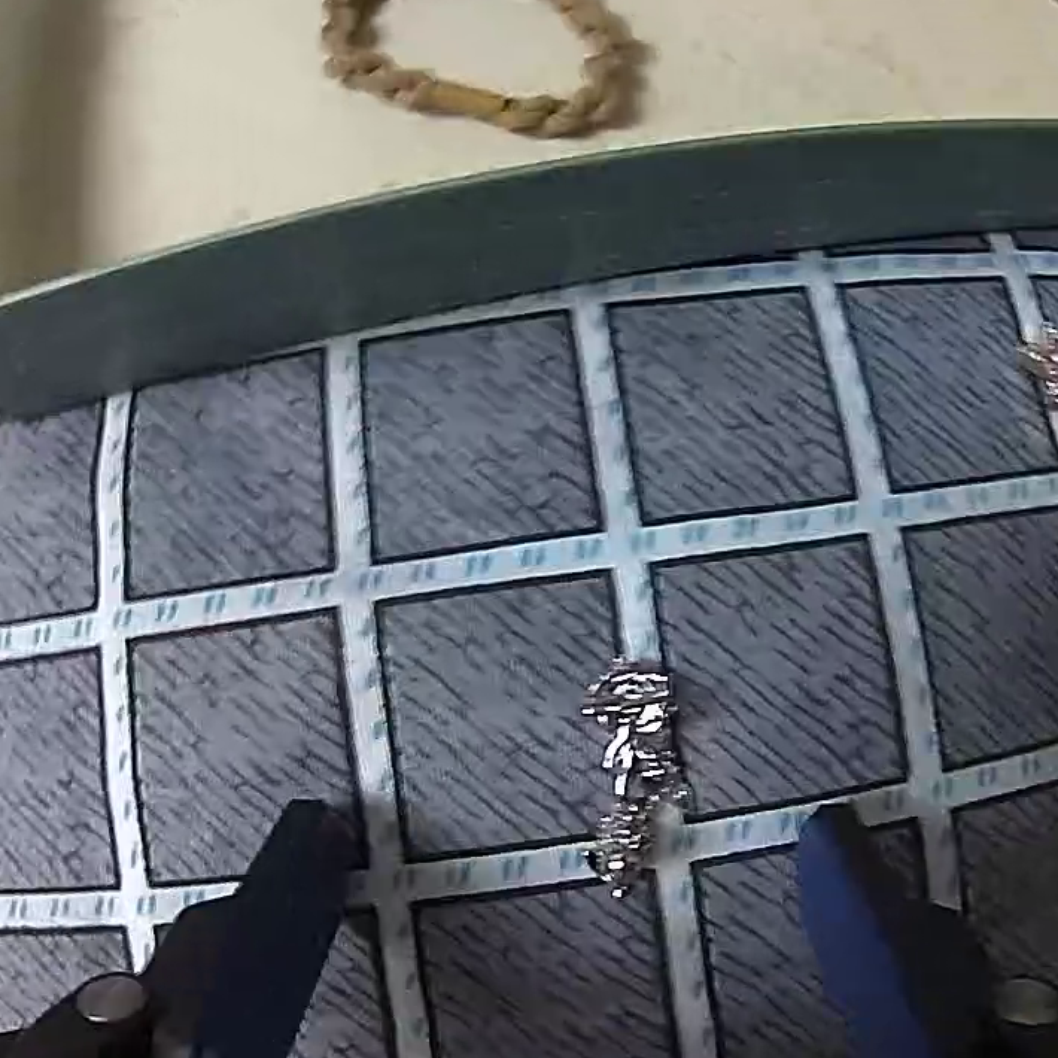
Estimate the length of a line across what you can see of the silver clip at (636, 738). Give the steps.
Physical span ≈ 2.8 cm
Edges: (634, 660), (640, 871)
Apparent span = √((640 − 634)² + (871 − 660)²) = 211 px
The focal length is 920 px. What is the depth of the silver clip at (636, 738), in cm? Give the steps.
Distance from the camera = focal length × physical span ÷ apparent span = 920 × 2.8 ÷ 211 = 12.2 cm
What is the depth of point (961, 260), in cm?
13.4
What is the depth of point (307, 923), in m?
0.094
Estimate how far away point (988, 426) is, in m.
0.128
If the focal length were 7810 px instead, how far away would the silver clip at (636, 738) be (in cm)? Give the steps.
Distance from the camera = focal length × physical span ÷ apparent span = 7810 × 2.8 ÷ 211 = 103.6 cm
